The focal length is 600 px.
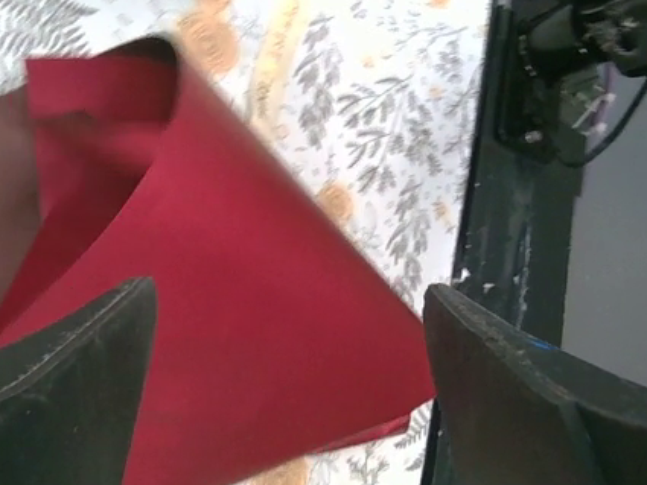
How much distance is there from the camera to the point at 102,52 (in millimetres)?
353

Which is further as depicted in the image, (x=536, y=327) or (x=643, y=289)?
(x=643, y=289)

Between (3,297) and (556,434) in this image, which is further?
(3,297)

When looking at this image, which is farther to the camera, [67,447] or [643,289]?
[643,289]

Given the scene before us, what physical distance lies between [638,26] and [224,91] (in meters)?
0.306

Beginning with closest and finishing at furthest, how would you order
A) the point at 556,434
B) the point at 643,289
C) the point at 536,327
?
the point at 556,434 < the point at 536,327 < the point at 643,289

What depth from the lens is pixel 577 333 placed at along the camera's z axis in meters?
0.545

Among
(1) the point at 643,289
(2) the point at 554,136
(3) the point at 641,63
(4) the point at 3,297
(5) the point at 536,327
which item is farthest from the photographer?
(1) the point at 643,289

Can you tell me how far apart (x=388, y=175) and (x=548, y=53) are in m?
0.191

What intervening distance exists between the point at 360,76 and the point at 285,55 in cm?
6.4

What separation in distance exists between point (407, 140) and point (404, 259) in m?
0.093

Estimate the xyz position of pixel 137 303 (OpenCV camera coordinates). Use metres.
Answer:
(-0.042, 0.014, 0.135)

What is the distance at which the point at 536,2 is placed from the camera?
55.9 cm

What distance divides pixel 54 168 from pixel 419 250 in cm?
26.7

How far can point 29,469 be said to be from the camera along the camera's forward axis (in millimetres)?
80

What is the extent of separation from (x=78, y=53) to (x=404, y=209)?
0.829 feet

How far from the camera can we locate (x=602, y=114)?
59.5cm

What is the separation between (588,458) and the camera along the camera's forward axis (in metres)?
0.070

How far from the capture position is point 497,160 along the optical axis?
0.518 m

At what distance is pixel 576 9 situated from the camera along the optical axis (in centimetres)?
47.6

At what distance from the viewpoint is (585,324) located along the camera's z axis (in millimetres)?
551

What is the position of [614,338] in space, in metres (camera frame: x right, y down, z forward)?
(0.270, 0.089, 0.570)

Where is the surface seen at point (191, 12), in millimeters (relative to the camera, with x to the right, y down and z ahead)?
(-88, -153, 387)
